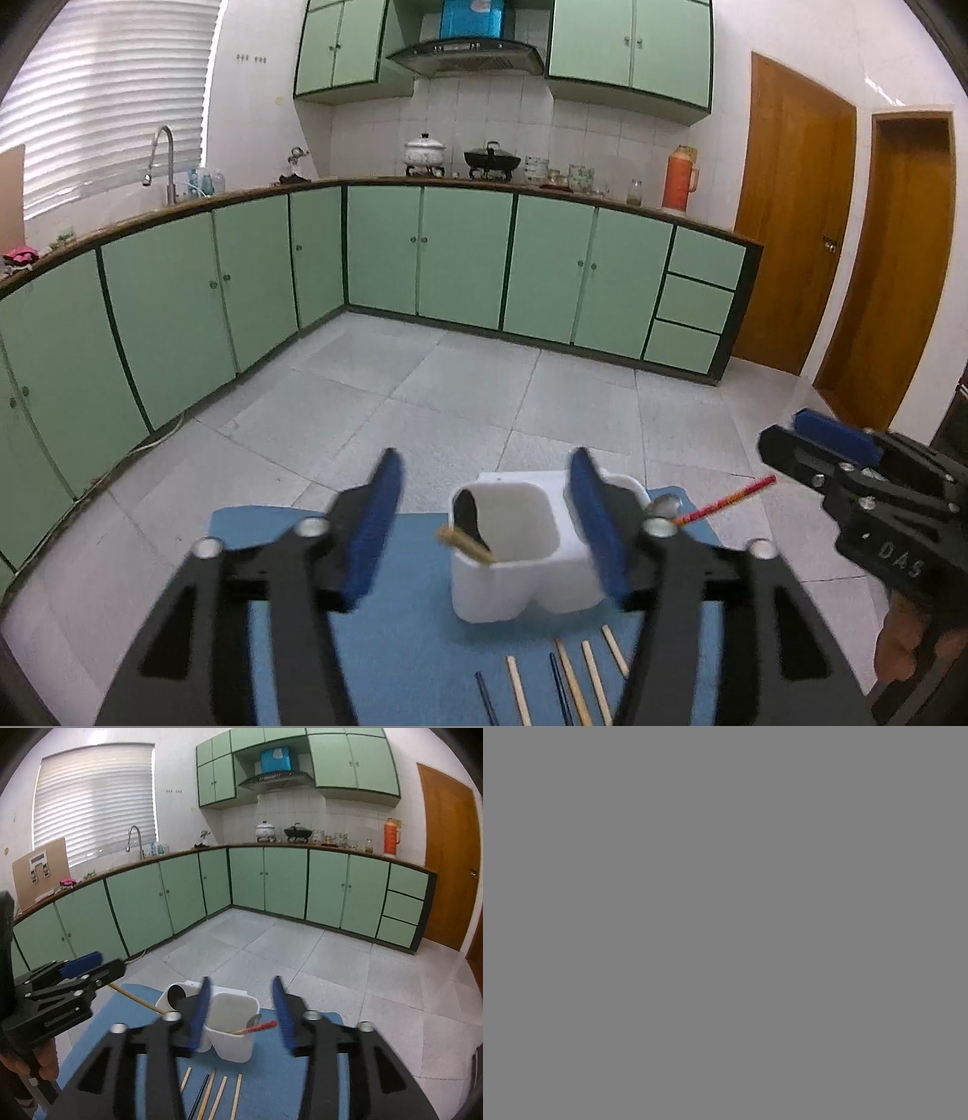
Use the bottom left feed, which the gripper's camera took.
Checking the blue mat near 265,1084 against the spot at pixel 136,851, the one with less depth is the blue mat near 265,1084.
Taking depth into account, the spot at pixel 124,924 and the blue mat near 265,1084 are 144 centimetres apart.
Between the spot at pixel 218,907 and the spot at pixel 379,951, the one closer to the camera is the spot at pixel 379,951.
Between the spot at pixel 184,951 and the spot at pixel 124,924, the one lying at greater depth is the spot at pixel 184,951.
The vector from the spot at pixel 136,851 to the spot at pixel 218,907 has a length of 114 centimetres.
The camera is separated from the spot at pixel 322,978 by 112 centimetres.
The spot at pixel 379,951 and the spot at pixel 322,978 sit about 69 centimetres from each other.
